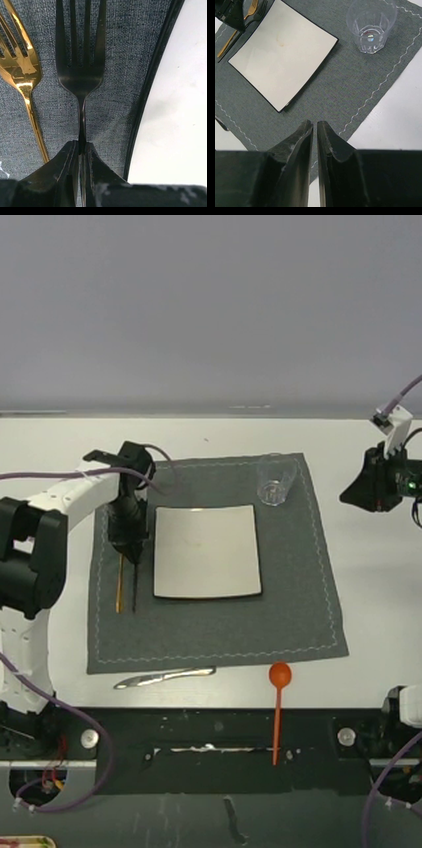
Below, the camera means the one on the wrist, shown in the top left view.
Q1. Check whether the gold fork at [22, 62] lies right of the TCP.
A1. No.

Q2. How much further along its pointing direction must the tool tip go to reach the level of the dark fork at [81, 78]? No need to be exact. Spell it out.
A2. One centimetre.

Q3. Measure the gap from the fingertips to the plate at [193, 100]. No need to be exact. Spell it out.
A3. Eight centimetres.

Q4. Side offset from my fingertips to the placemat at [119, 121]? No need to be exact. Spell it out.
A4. Right: three centimetres.

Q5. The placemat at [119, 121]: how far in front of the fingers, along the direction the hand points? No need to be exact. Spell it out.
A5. One centimetre.

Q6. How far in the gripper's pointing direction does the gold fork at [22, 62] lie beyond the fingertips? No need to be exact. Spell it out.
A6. One centimetre.

